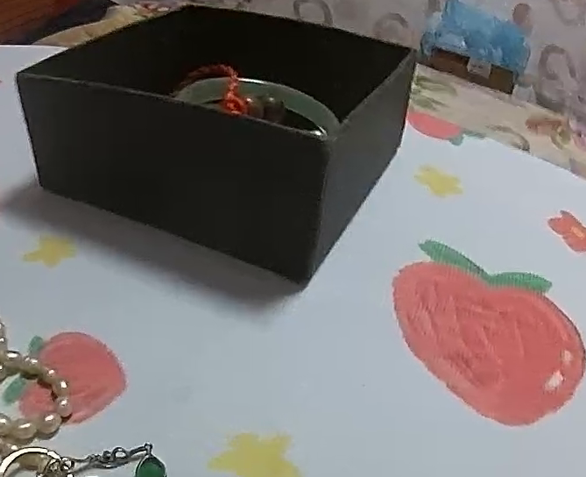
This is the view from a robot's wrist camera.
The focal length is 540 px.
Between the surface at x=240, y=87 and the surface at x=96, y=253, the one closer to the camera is the surface at x=96, y=253.
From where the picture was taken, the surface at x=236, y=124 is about 16 cm away.
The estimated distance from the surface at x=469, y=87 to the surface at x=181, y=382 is 126 cm.
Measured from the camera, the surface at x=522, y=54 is 174 cm away.
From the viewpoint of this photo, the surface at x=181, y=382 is 15 cm away.
